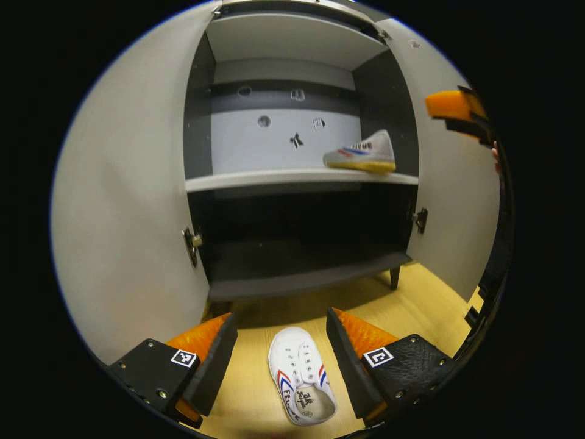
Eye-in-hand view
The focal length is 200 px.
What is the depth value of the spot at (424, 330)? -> 27.5 centimeters.
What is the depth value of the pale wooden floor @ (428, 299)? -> 37.6 centimeters.
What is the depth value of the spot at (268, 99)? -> 42.9 centimeters.
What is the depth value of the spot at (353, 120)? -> 49.9 centimeters.
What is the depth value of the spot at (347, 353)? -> 7.6 centimeters.
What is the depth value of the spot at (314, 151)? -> 51.8 centimeters.
